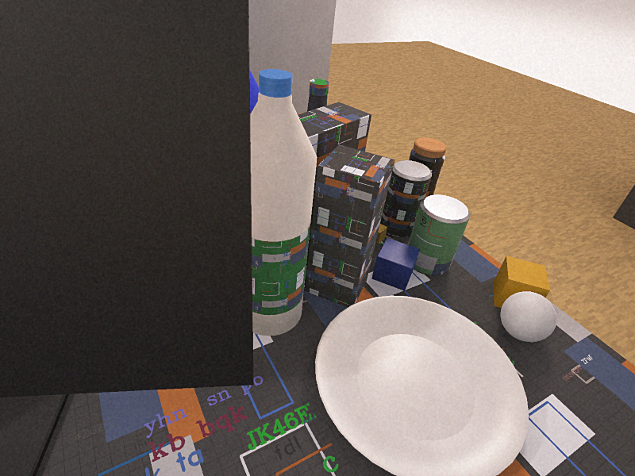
| depth to pixel x=140, y=360 | 312 millimeters |
| camera depth of pixel x=81, y=129 | 196 millimeters |
| the bottle seen at x=279, y=205 vs the can seen at x=438, y=233 closest | the bottle |
